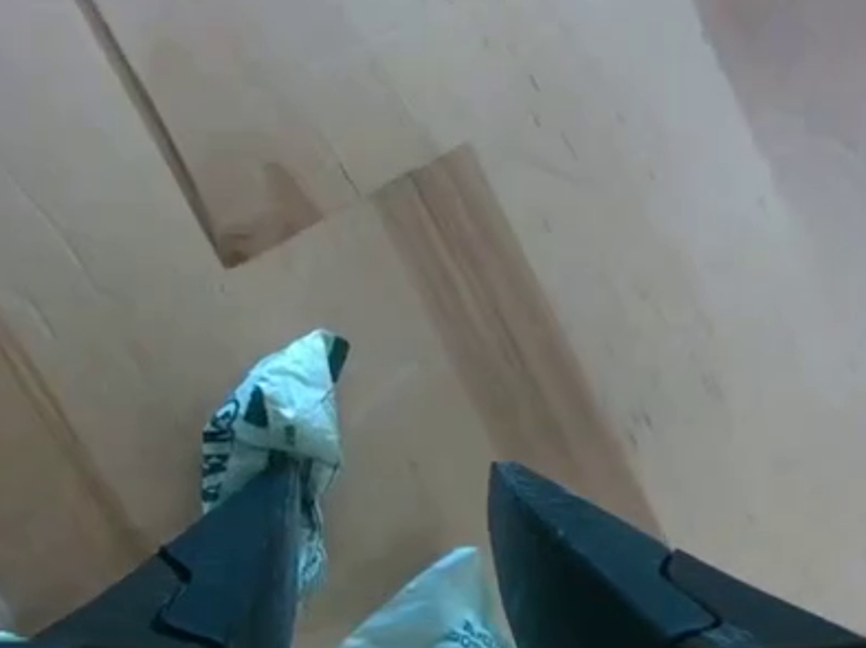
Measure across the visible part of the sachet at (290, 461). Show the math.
Physical span ≈ 2.1 cm
Opposite edges: (204, 456), (342, 464)
Span in pixels = √((342 − 204)² + (464 − 456)²) = 138 px
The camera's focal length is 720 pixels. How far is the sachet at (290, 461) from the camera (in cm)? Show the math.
Distance from the camera = focal length × physical span / span in pixels = 720 × 2.1 / 138 = 11.0 cm
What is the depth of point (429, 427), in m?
0.115
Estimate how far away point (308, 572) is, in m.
0.113
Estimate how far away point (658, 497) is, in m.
0.120
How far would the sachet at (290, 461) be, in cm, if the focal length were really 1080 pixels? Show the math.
Distance from the camera = focal length × physical span / span in pixels = 1080 × 2.1 / 138 = 16.4 cm
